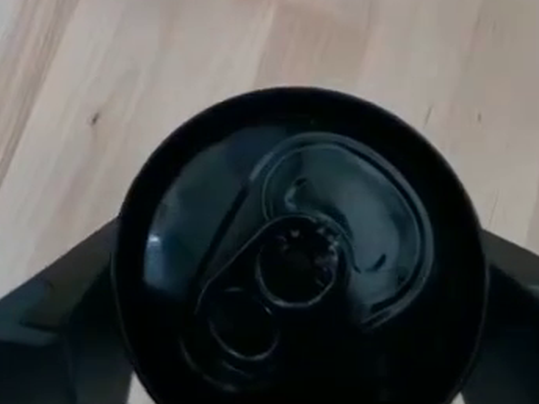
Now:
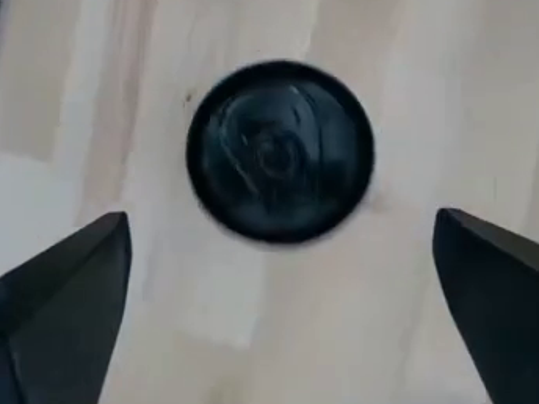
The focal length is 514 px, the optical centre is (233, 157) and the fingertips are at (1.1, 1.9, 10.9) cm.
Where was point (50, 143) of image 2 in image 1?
out of view
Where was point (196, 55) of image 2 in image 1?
[115, 70]
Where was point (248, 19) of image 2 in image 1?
[185, 35]
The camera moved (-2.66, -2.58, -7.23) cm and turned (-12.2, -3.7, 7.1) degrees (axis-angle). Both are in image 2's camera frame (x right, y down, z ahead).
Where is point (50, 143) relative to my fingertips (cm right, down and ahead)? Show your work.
In image 1: out of view, so can't triangulate
Depth: about 31.0 cm
Right of the camera = (x - centre x) * depth / focal length = (50 - 233) * 31.0 / 514 = -11.0 cm
Down from the camera = (y - centre y) * depth / focal length = (143 - 157) * 31.0 / 514 = -0.8 cm
From the fingertips = (right, down, depth) - fingertips = (-11.0, -0.8, 31.0) - (1.1, 1.9, 10.9) = (-12.1, -2.7, 20.1) cm
Between the fingers? no
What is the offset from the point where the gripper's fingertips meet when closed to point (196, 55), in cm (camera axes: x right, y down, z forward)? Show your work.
In image 1: (115, 70)
Lens distortion: small
Without the rotation = (115, 70) rotated by (12.2, 3.7, -7.1) degrees = (127, -32)
Disparity in y = -32 - 55 = -87 px
Pixels from centre = -32 - 157 = -189 px
Depth = (focal length * move down - pixels from centre * move ahead) / disparity = (514 * (-2.58) - (-189) * (-7.23)) / (-87) = (-1326.12 - 1366.47) / (-87) = -2692.59 / (-87) = 30.9 cm
Right of the camera = (x - centre x) * depth / focal length = (196 - 233) * 30.9 / 514 = -2.2 cm
Down from the camera = (y - centre y) * depth / focal length = (55 - 157) * 30.9 / 514 = -6.1 cm
From the fingertips = (right, down, depth) - fingertips = (-2.2, -6.1, 30.9) - (1.1, 1.9, 10.9) = (-3.3, -8.0, 20.0) cm
Between the fingers? no
